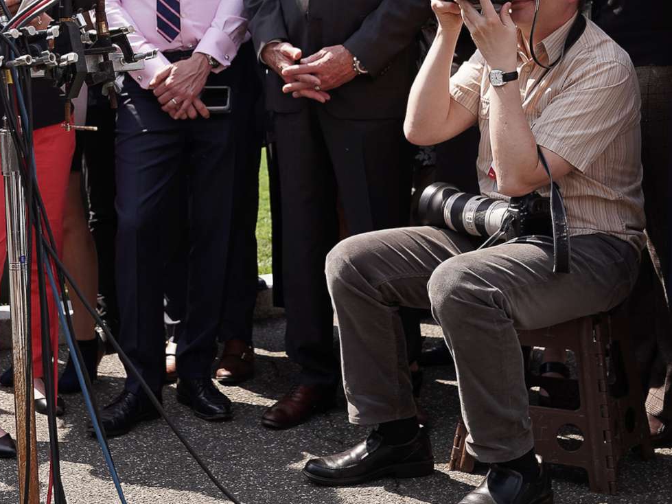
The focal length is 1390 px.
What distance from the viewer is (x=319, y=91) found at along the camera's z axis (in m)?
5.06

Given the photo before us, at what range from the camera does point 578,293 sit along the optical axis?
4290 mm

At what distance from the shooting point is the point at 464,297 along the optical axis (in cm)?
416

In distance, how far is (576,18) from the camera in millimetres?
4512

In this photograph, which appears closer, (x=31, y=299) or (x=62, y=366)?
(x=31, y=299)

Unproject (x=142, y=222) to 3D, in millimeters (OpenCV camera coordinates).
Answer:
(-733, -110, 5247)

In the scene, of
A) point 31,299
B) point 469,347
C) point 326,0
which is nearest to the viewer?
point 31,299

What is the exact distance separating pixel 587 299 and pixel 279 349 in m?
2.30

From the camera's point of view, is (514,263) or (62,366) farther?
(62,366)

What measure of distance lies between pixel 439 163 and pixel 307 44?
2.32 feet

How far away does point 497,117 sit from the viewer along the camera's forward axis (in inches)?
167

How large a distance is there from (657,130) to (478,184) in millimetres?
767

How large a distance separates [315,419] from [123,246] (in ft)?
3.18

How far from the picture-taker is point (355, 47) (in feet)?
16.6

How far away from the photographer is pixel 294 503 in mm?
4333

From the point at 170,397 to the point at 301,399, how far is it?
2.06ft

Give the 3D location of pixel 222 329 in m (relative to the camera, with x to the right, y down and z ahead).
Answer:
(-0.46, 0.31, 5.65)

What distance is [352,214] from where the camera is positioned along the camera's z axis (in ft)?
17.0

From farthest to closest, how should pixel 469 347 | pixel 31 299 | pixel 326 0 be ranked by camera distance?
1. pixel 326 0
2. pixel 469 347
3. pixel 31 299

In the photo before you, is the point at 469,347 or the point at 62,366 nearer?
the point at 469,347

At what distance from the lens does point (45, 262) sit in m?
3.04

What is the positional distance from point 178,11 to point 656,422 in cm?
234

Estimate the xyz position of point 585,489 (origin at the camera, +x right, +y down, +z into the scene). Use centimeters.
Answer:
(77, 73, 448)
